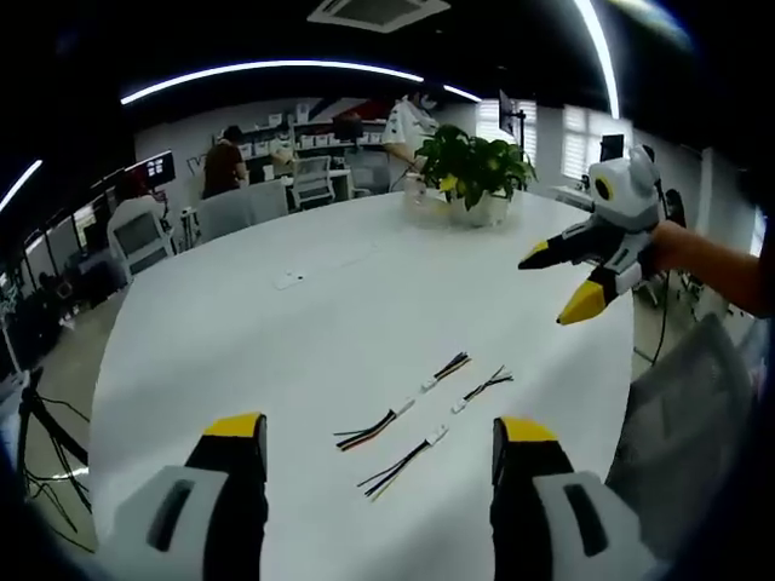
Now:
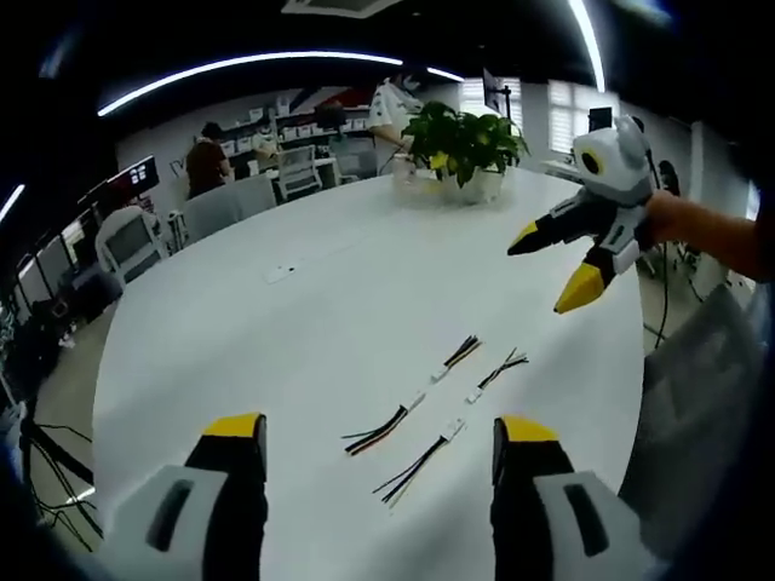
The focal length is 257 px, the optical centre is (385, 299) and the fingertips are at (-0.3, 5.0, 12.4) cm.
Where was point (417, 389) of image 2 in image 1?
[407, 396]
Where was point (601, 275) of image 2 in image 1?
[603, 292]
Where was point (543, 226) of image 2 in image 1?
[553, 246]
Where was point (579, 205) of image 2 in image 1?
[589, 228]
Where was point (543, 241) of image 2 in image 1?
[552, 259]
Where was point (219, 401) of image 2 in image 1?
[220, 397]
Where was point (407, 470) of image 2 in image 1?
[390, 468]
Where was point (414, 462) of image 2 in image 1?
[398, 462]
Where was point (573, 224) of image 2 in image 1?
[581, 247]
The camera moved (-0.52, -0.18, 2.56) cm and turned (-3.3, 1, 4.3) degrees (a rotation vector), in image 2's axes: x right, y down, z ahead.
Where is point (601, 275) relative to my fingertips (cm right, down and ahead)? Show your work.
Match in image 1: (603, 292)
Lens distortion: too large to triangulate
Depth ≈ 15.6 cm
Right of the camera ≈ 17.9 cm
Down from the camera ≈ -2.0 cm
Offset = (right, down, depth) - fingertips = (17.9, -2.0, 15.6) - (-0.3, 5.0, 12.4) = (18.2, -7.0, 3.2) cm
Between the fingers? no
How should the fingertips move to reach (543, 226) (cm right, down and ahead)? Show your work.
Match in image 1: (553, 246)
Lens distortion: too large to triangulate
Depth ≈ 23.5 cm
Right of the camera ≈ 17.3 cm
Down from the camera ≈ -8.0 cm
Offset = (right, down, depth) - fingertips = (17.3, -8.0, 23.5) - (-0.3, 5.0, 12.4) = (17.6, -13.0, 11.1) cm
Between the fingers? no
